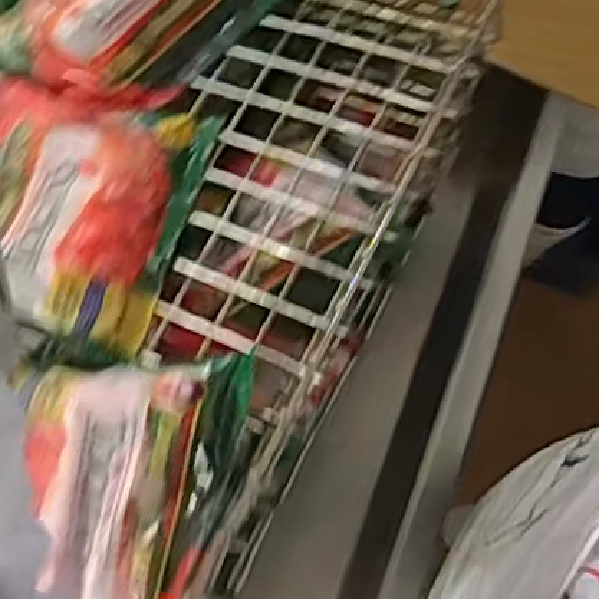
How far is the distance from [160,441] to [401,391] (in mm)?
293

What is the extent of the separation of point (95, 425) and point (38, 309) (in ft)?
0.243

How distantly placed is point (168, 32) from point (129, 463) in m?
0.250

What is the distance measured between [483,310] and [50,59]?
1.139 ft

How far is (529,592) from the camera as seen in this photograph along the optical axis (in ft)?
0.901

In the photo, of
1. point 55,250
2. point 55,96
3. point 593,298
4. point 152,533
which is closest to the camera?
point 152,533

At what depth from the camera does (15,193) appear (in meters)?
0.447

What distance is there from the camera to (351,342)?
0.485 meters

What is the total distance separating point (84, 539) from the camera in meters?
0.368

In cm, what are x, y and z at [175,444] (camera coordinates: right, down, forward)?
(-5.5, 6.5, 37.9)

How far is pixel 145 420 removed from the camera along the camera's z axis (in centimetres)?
38.2

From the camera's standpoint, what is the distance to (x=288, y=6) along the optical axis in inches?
18.70

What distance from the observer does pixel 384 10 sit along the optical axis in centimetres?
45.3

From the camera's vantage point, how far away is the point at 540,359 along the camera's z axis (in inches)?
54.54

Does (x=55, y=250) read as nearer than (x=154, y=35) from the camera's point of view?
Yes

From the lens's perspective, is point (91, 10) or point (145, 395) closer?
point (145, 395)

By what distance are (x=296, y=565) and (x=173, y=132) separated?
323mm

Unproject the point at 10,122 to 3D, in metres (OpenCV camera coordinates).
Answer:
(-0.162, -0.100, 0.467)

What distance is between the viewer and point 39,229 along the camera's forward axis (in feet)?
1.408

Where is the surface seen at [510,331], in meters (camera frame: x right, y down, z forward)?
(0.365, 0.055, 1.396)

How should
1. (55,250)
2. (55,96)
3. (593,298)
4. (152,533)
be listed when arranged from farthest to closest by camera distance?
(593,298) → (55,96) → (55,250) → (152,533)

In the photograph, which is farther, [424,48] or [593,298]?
[593,298]

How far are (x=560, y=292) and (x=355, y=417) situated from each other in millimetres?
874
